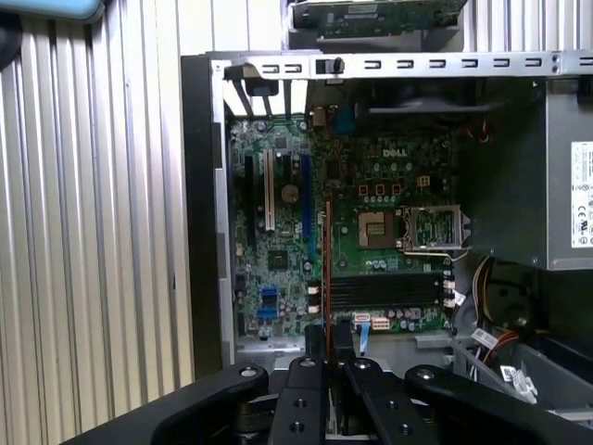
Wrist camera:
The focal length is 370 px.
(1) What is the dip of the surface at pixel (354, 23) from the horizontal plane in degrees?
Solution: 90
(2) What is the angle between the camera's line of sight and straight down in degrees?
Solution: 2
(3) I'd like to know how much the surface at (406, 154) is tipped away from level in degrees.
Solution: 1
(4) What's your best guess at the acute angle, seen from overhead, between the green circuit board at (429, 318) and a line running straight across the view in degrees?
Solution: 0
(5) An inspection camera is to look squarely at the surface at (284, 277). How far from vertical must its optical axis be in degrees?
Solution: 3
